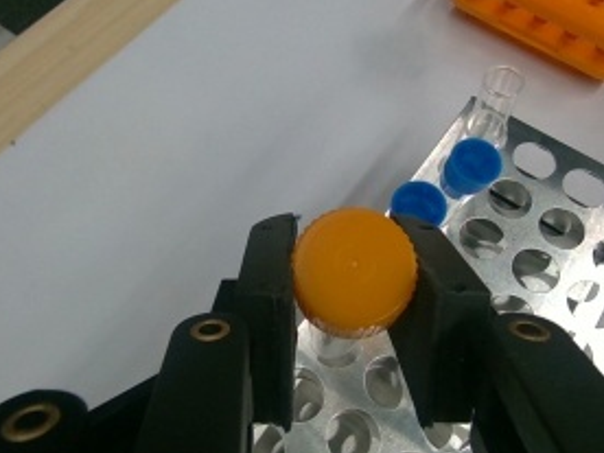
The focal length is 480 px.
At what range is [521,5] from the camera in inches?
11.65

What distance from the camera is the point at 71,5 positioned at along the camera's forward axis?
0.38m

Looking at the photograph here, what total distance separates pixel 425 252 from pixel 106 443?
0.200ft

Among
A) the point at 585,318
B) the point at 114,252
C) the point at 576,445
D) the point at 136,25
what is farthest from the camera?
the point at 136,25

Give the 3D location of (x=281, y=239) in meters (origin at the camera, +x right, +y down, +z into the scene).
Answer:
(-0.004, 0.003, 0.096)

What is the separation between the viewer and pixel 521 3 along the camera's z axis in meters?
0.29

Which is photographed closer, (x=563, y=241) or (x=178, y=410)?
(x=178, y=410)

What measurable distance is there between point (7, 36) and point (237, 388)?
4.893 ft

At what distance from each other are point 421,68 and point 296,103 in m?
0.09

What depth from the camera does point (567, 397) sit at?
0.06m

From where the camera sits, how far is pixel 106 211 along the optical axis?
11.11 inches

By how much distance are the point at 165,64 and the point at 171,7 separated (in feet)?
0.18

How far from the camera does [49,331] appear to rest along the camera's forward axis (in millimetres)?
254

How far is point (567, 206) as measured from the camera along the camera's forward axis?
0.652 feet

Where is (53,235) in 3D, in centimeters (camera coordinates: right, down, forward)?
(-14.7, 0.5, 27.6)

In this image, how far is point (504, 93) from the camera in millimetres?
180

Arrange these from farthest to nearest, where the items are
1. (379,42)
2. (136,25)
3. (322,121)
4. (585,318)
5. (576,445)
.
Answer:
1. (136,25)
2. (379,42)
3. (322,121)
4. (585,318)
5. (576,445)

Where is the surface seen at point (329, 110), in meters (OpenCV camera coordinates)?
(0.018, -0.076, 0.310)

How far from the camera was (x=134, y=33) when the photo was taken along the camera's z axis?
368 millimetres

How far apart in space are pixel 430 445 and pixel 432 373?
102 millimetres

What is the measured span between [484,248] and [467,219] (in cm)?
1.4

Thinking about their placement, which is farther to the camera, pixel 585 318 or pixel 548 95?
pixel 548 95

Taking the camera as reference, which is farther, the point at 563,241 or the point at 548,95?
the point at 548,95
